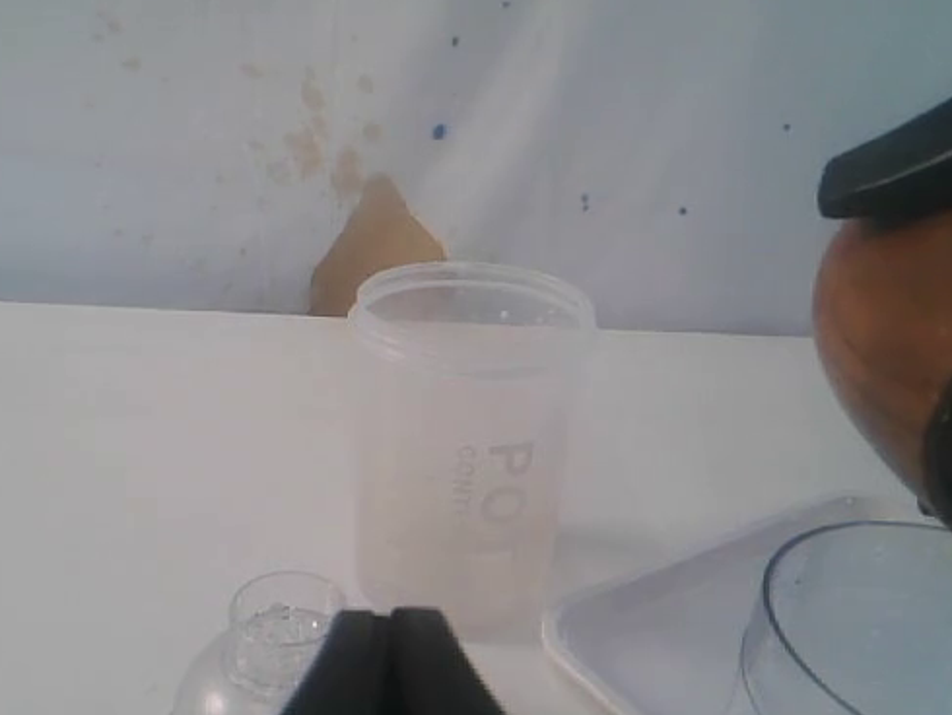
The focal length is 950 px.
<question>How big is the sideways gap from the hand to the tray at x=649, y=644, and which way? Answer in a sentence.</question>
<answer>Centering the tool tip on the tray calls for a sideways translation of 11.6 centimeters to the right.</answer>
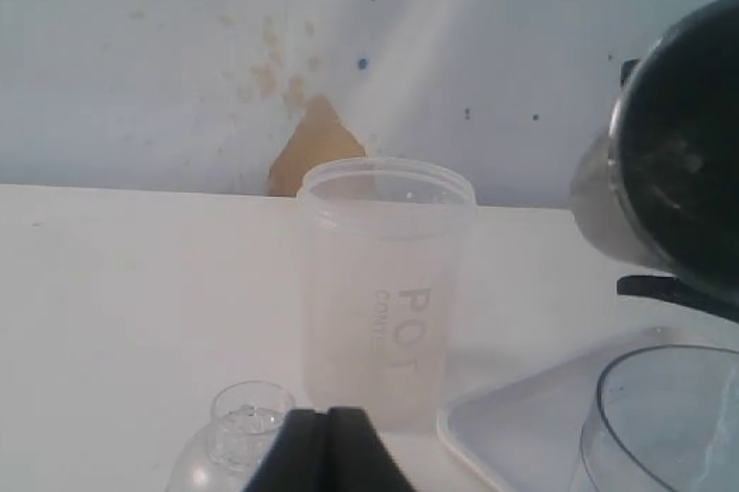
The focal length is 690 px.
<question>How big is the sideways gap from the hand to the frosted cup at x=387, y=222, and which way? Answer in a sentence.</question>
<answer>Centering the tool tip on the frosted cup calls for a sideways translation of 3.5 centimeters to the right.</answer>
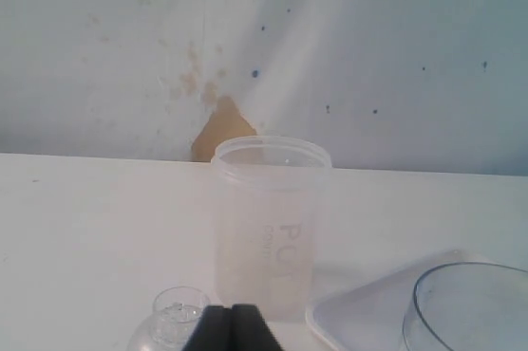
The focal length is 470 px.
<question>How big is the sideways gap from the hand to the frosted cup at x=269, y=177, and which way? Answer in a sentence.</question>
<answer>Centering the tool tip on the frosted cup at x=269, y=177 calls for a sideways translation of 3.3 centimeters to the right.</answer>
